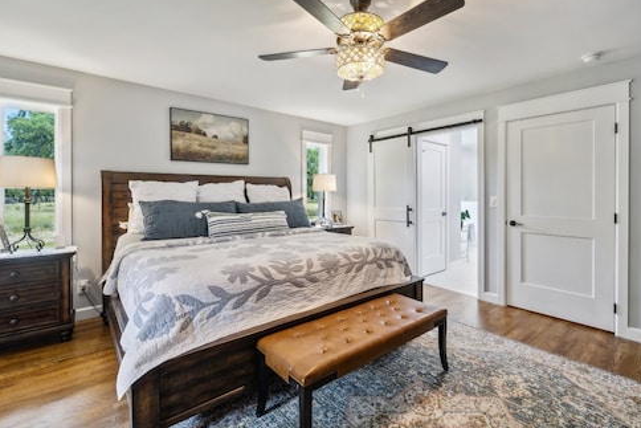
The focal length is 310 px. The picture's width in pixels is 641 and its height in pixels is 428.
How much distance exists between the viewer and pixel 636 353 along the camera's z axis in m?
2.15

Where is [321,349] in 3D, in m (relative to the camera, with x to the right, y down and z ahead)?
(0.02, 0.66, 1.56)

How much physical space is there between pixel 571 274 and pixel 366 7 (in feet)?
9.72

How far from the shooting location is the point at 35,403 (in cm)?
207

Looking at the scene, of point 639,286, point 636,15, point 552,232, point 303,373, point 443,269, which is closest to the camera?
point 303,373

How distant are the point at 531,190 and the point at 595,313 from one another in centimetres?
126

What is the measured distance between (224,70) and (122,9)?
3.24 ft

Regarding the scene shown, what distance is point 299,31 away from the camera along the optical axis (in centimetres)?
218

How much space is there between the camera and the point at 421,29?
6.77 feet

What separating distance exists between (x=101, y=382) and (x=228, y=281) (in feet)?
4.15

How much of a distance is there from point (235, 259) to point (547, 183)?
295cm

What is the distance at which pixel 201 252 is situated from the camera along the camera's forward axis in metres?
2.30

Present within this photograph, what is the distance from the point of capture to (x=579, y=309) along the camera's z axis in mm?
2675

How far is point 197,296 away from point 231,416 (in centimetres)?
71

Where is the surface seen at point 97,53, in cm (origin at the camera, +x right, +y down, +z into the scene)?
(-179, -133, 276)

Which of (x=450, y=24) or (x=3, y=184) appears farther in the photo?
(x=3, y=184)

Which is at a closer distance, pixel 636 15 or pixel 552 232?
pixel 636 15

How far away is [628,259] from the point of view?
2343 mm

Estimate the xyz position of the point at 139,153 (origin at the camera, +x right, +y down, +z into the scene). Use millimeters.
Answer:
(-1872, -660, 3553)

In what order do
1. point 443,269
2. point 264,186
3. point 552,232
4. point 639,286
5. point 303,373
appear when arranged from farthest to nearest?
point 443,269 > point 264,186 > point 552,232 > point 639,286 > point 303,373

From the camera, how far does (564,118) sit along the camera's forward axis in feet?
8.71

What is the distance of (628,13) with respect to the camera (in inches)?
66.8
